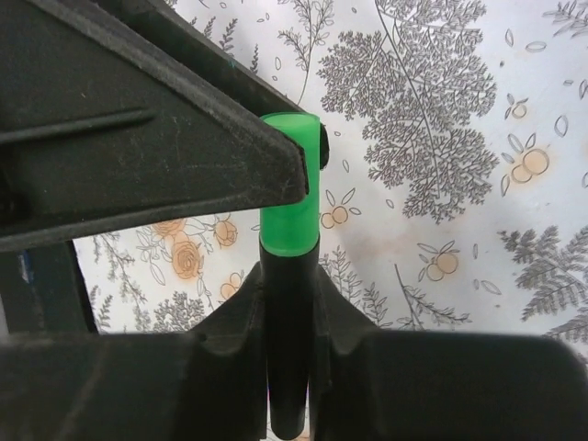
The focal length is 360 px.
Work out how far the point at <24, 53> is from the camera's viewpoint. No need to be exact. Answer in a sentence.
The range from the camera to the point at <24, 53> is 7 cm.

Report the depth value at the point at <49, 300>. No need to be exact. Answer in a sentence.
Looking through the camera, the point at <49, 300> is about 33 cm away.

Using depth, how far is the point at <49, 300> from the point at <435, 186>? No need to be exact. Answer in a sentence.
The distance from the point at <49, 300> to the point at <435, 186> is 35 cm.

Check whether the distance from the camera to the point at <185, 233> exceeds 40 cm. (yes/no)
No

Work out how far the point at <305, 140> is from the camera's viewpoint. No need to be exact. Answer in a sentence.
Measured from the camera, the point at <305, 140> is 8 cm away.

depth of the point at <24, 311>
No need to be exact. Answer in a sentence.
From where the picture was taken, the point at <24, 311> is about 35 cm away.

